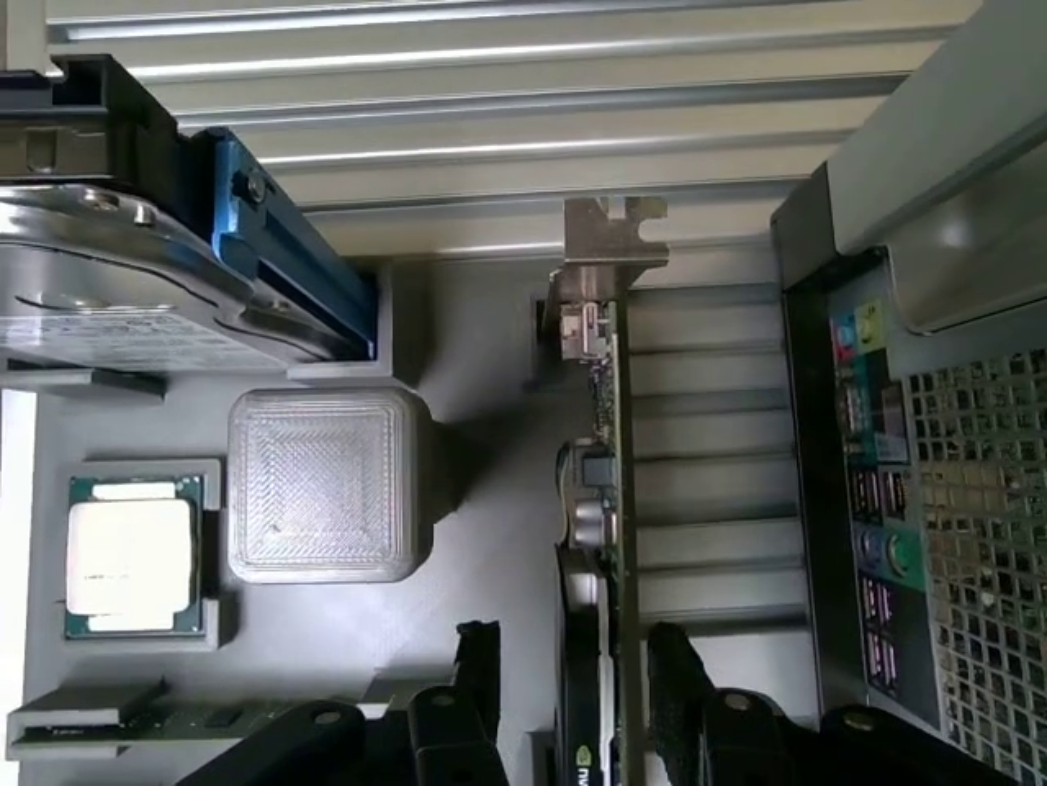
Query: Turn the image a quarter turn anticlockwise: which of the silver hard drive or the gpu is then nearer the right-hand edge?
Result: the gpu
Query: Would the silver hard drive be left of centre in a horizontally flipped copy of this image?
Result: no
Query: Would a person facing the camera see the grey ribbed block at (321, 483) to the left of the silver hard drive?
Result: yes
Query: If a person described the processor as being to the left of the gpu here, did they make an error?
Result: no
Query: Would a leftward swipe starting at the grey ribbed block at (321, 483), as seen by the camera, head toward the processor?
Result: yes
